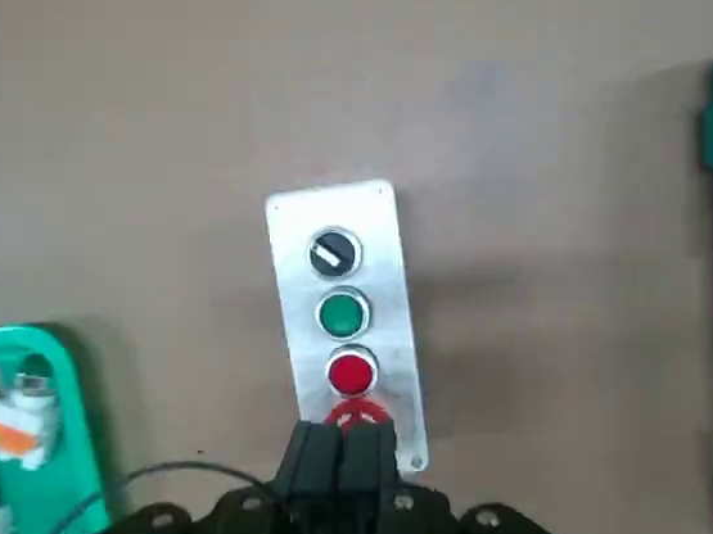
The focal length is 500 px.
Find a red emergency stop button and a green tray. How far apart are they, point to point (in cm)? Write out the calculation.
Red emergency stop button: at (351, 366), depth ~ 27.2 cm
Green tray: at (68, 478), depth ~ 38.5 cm
Offset across the image ~ 25.0 cm
Depth offset = 38.5 - 27.2 = 11.3 cm
Straight-line distance = sqrt(offset across the image**2 + depth offset**2) = sqrt(25.0**2 + 11.3**2) = 27.4 cm
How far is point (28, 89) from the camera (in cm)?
33.9
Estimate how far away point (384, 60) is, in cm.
31.8
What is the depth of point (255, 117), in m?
0.331
